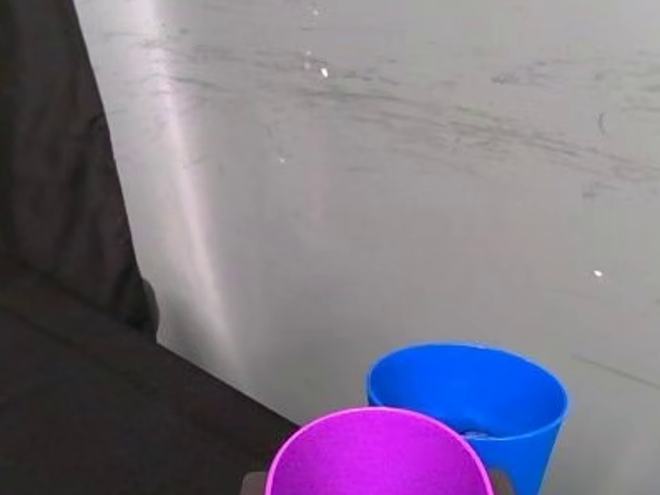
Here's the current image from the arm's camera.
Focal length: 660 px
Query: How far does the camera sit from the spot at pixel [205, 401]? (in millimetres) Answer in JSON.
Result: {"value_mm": 500}
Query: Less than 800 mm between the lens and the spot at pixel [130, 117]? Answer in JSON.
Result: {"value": false}
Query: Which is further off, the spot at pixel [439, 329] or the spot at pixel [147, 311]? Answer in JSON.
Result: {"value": "spot at pixel [147, 311]"}
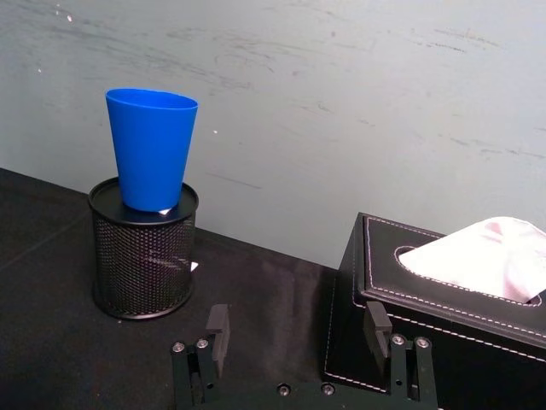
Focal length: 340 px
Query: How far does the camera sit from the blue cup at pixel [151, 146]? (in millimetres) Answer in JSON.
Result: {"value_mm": 227}
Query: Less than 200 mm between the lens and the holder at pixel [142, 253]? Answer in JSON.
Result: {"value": false}
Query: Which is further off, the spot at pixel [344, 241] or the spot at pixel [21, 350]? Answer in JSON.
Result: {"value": "spot at pixel [344, 241]"}
